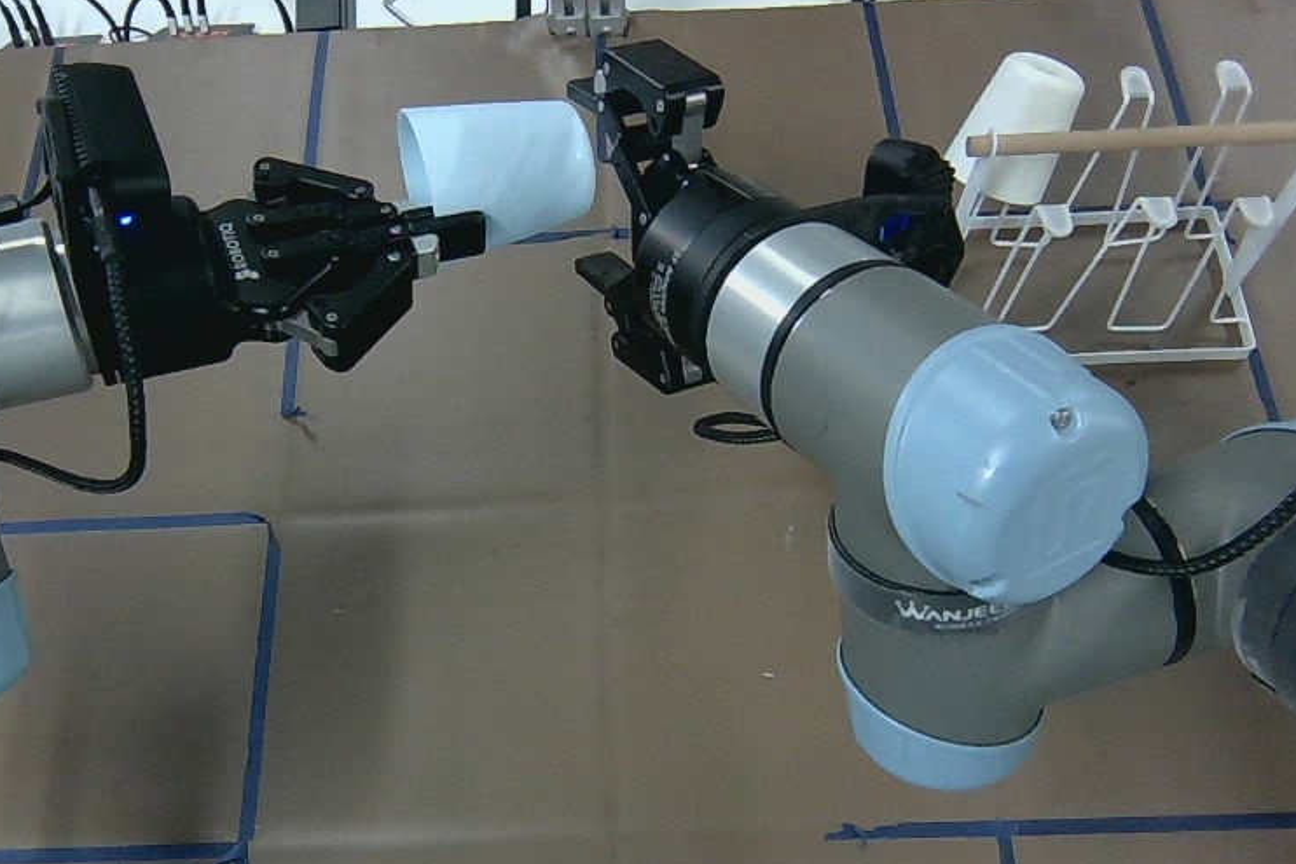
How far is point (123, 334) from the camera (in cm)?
50.4
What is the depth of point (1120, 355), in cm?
90.7
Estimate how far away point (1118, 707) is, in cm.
80.4
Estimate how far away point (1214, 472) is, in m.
0.44
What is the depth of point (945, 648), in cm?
42.1
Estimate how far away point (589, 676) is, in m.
0.83
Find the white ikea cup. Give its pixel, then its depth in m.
(1029, 93), 0.819 m
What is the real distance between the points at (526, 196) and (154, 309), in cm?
18.4
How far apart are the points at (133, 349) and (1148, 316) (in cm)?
74.1
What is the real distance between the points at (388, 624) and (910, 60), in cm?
65.0
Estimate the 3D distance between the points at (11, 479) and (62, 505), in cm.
4.7
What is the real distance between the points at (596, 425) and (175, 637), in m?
0.34
